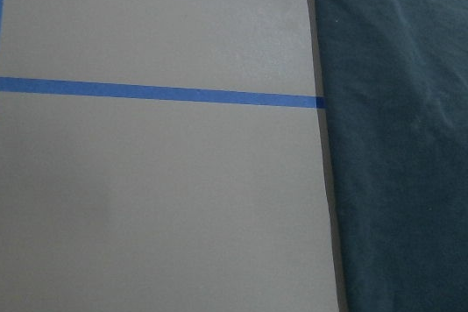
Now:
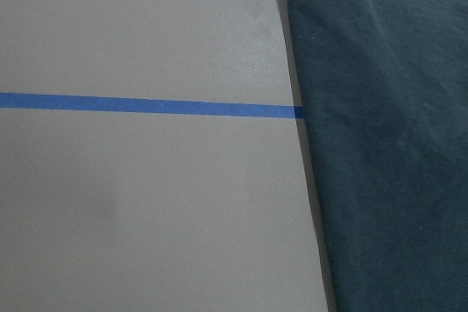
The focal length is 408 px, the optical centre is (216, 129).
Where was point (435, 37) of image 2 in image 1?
[454, 30]
